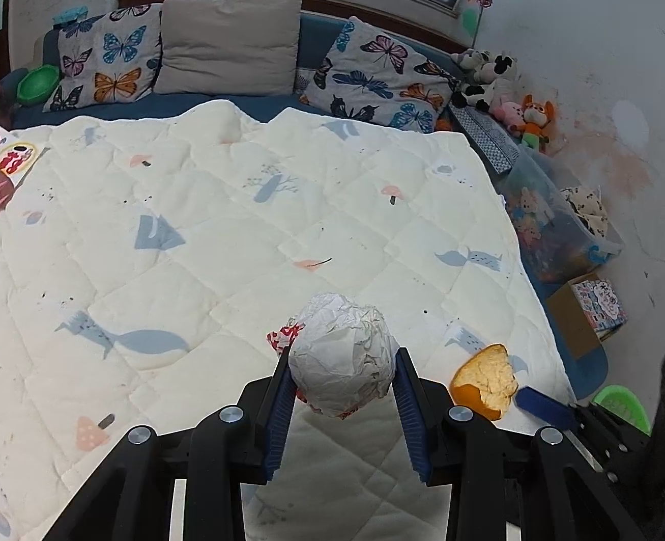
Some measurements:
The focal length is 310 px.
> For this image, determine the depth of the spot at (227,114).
Approximately 33.2 cm.
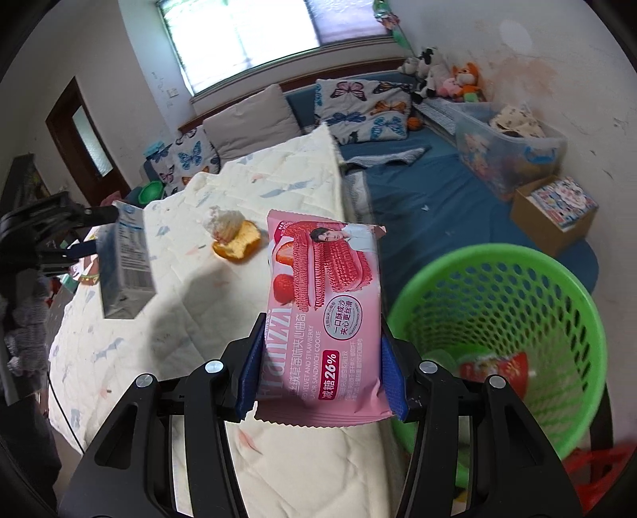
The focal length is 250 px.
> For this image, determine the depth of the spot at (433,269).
Approximately 25.3 cm.
